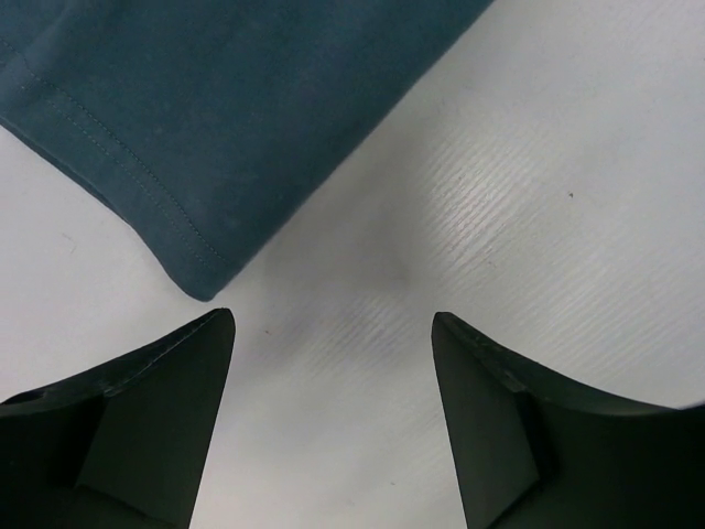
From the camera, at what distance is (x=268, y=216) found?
163 mm

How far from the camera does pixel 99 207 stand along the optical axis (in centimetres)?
17.1

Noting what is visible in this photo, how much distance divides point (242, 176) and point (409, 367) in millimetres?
107

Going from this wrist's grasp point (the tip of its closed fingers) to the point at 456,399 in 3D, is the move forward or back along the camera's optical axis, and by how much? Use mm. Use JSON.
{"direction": "back", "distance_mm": 29}

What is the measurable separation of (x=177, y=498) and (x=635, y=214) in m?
0.183

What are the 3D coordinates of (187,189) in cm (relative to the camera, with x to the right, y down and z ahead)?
(-6.0, -3.1, 16.2)

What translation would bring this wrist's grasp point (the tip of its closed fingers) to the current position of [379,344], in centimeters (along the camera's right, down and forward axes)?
(1.9, 1.5, 3.9)

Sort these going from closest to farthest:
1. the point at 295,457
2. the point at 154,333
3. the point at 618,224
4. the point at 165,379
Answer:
the point at 165,379 < the point at 618,224 < the point at 154,333 < the point at 295,457

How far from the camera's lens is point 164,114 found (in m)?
0.154

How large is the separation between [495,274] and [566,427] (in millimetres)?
119

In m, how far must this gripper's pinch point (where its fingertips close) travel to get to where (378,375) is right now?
0.056

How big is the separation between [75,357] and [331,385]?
11.7cm

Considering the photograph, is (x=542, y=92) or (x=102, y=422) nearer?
(x=102, y=422)

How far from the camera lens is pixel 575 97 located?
0.503ft

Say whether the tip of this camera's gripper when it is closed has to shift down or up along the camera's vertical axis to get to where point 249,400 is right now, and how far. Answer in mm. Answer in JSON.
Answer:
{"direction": "down", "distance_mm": 43}

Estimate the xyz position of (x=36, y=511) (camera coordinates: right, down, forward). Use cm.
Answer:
(-4.4, 3.4, 6.0)

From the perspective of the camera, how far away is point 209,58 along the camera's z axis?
148 millimetres

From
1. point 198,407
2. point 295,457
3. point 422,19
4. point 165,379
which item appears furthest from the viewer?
point 295,457

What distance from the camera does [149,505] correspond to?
88mm

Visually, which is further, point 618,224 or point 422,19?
point 618,224

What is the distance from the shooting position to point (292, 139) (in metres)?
0.155

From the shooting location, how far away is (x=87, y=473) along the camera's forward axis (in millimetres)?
66

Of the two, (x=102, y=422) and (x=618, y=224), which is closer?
(x=102, y=422)

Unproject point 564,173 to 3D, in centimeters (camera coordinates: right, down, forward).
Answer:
(8.2, -3.7, 16.2)

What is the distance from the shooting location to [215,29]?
0.476 feet

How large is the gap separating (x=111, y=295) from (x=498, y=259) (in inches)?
6.43

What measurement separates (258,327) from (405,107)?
10.8cm
